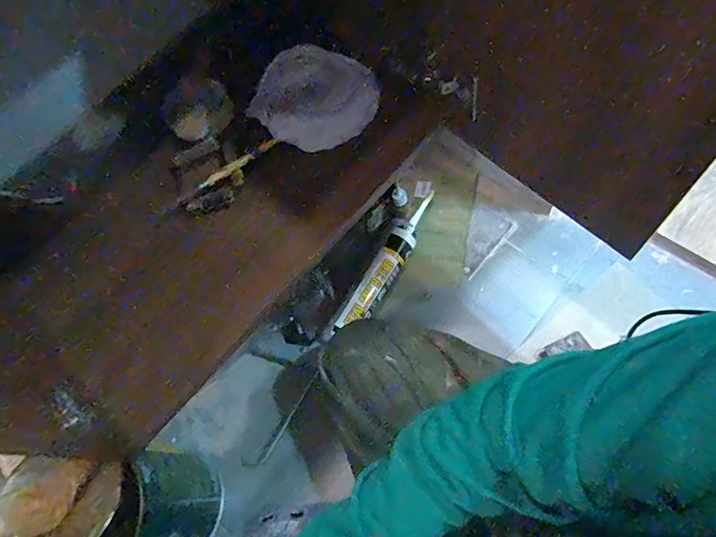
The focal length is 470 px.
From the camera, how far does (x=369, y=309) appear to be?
0.70 meters

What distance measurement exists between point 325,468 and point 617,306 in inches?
19.41

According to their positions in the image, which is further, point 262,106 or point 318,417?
point 318,417

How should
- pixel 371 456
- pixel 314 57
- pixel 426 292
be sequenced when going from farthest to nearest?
pixel 426 292 → pixel 371 456 → pixel 314 57

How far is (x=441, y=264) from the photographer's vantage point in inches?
29.58

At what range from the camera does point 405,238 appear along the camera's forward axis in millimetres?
732

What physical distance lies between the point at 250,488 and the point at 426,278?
0.40 meters

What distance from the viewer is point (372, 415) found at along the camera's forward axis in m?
0.67

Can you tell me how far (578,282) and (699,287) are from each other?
0.543ft

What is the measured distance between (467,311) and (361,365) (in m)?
0.19

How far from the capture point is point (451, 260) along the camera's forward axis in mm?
754

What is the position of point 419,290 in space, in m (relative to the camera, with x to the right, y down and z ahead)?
(0.097, 0.034, 0.725)

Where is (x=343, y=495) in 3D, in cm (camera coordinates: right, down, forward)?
(-1.9, 30.9, 63.7)

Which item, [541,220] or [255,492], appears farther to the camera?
[541,220]

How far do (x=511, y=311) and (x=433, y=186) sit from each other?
0.25 metres

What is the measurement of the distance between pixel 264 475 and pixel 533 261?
20.33 inches

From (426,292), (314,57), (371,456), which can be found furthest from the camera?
(426,292)

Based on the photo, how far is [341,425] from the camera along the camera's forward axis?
67.2cm

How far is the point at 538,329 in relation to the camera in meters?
0.70

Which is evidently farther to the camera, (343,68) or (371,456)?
(371,456)

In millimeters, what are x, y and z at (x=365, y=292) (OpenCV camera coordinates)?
(13, 37, 708)

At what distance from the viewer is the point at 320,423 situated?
26.80 inches

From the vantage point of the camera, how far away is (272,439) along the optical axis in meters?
0.69
